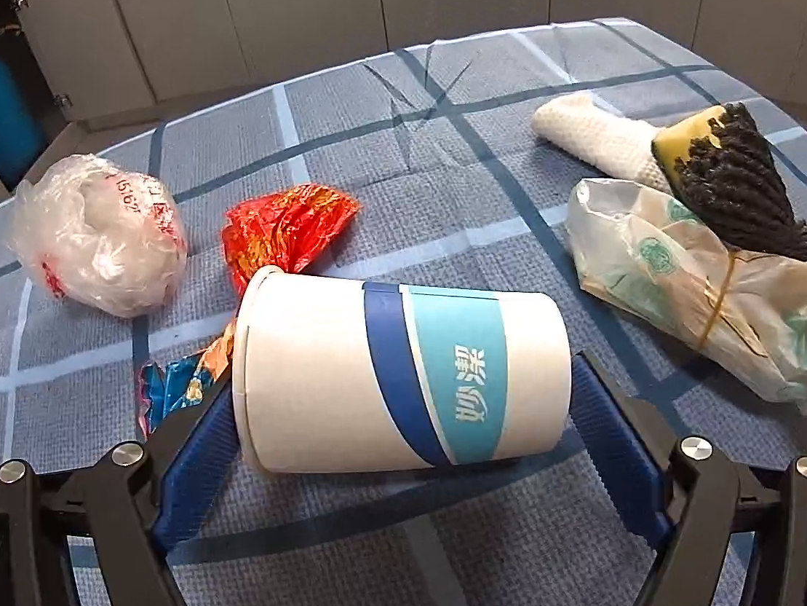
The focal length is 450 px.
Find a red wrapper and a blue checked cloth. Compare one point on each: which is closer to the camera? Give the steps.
Red wrapper: at (284, 228), depth ≈ 18.7 cm
Blue checked cloth: at (486, 590), depth ≈ 11.4 cm
Comparison: 11.4 < 18.7
Closer: blue checked cloth
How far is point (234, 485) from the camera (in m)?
0.147
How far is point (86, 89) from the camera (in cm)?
126.4
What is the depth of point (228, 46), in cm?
115.8
